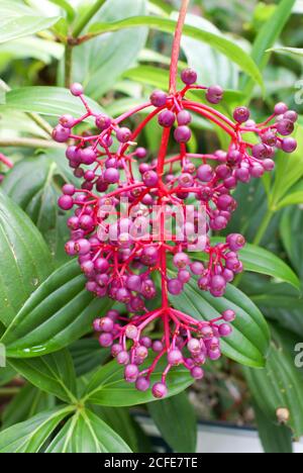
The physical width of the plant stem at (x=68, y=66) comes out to 0.6 cm.
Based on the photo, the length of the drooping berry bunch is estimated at 24.6 cm.
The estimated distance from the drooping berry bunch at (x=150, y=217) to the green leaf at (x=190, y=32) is 15.6 cm.
